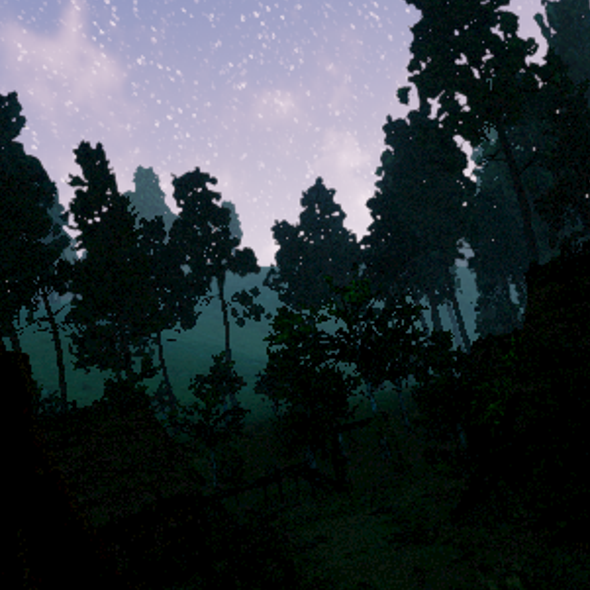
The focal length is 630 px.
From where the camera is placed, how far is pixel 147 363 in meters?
64.6

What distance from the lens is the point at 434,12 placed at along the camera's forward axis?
2798 inches

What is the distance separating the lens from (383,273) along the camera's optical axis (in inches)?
2863

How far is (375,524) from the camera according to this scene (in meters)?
26.0

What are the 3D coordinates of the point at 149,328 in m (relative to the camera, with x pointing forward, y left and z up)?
(65.98, 14.83, -3.09)

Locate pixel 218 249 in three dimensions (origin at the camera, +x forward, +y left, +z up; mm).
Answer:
(75442, 9061, 5742)

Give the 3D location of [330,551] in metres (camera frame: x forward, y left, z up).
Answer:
(24.27, -1.37, -9.49)

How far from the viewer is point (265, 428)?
63.6 meters

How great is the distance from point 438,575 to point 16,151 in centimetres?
6902

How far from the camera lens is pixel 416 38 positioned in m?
72.5

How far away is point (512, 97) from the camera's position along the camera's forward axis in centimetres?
6345

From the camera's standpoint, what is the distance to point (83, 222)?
66.5 metres

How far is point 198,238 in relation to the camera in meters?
74.1
